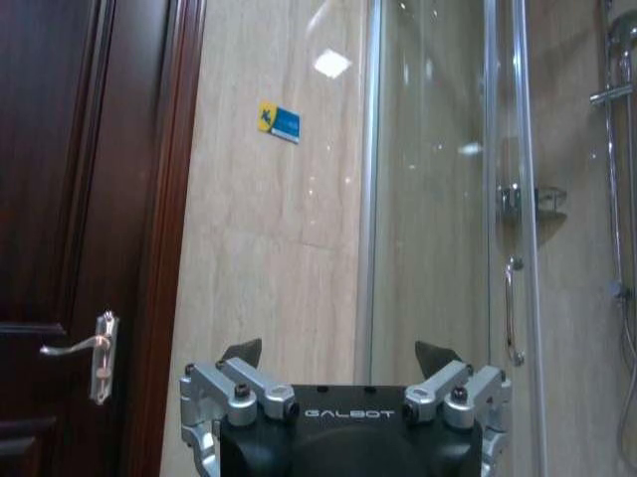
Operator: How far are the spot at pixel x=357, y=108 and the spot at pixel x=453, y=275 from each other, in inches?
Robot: 19.5 inches
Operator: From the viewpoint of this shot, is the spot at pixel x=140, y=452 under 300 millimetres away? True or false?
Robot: false
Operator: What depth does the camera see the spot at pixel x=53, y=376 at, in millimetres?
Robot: 645 millimetres
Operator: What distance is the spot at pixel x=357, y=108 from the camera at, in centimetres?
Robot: 100.1 centimetres
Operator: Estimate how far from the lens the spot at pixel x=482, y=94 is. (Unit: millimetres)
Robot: 713 millimetres
